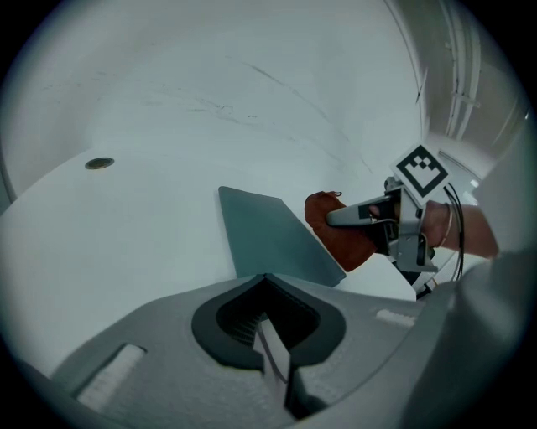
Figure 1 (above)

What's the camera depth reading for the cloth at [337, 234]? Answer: 0.189 meters
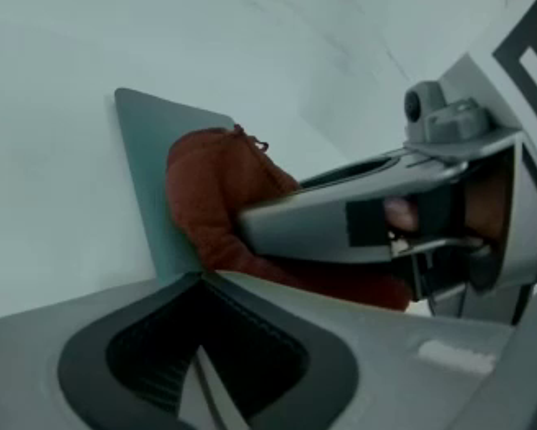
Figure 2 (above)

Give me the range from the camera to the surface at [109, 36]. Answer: 0.247 meters
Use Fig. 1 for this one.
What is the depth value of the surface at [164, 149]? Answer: 0.265 meters
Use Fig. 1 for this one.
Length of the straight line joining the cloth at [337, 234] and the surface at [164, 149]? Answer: 0.450 meters
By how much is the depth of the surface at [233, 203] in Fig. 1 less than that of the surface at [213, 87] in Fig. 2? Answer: 0.175 meters
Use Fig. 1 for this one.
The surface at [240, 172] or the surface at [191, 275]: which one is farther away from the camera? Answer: The surface at [240, 172]
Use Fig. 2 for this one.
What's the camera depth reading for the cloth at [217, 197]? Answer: 0.131 meters
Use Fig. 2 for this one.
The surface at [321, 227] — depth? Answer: 0.107 meters
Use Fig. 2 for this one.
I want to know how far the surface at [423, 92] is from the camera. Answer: 0.112 meters
